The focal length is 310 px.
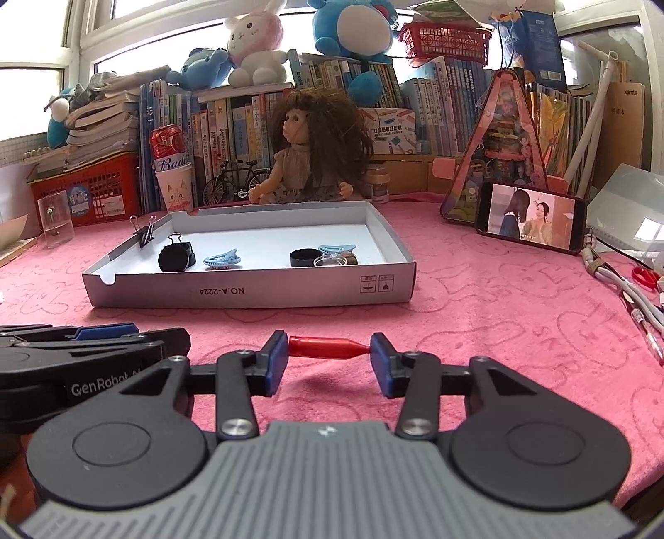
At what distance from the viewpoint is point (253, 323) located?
225 millimetres

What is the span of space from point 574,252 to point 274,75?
2.092 ft

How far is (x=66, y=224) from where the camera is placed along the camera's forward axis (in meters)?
0.451

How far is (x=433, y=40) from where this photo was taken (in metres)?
0.522

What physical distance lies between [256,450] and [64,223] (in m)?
0.662

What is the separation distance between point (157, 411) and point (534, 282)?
324mm

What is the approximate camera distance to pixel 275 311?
0.780 ft

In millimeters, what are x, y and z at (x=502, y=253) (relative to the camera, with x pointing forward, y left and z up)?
(336, -212, 14)

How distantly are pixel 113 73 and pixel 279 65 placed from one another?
499 mm

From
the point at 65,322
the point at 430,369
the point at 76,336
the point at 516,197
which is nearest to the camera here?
the point at 430,369

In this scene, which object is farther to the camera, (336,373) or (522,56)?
(522,56)

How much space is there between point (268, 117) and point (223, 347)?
0.536 meters

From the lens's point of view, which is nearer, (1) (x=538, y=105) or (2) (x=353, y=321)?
(2) (x=353, y=321)

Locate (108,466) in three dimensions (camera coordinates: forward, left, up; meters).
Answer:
(0.036, 0.040, -0.037)

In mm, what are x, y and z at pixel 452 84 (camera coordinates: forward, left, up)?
(550, -268, 391)

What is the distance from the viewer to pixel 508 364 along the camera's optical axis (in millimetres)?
166

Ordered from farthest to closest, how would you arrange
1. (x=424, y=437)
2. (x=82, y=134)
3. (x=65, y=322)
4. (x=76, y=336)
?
(x=82, y=134)
(x=65, y=322)
(x=76, y=336)
(x=424, y=437)

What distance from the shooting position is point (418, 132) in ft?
1.890

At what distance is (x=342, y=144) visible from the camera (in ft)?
1.528

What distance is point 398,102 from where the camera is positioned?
0.598m

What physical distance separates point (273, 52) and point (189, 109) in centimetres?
22.5

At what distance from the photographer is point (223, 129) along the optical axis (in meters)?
0.588

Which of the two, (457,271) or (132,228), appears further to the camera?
(132,228)
